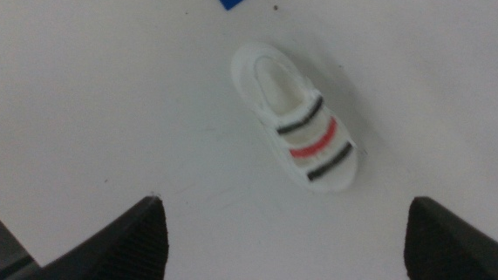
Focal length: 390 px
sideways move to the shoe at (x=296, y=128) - right: 1.4cm
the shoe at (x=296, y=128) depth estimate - 28.0cm
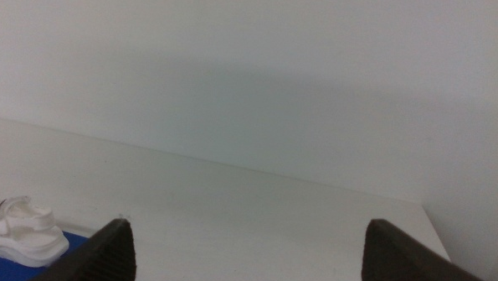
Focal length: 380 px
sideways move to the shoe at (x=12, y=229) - left: 22.6cm
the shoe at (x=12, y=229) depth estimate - 38.0cm
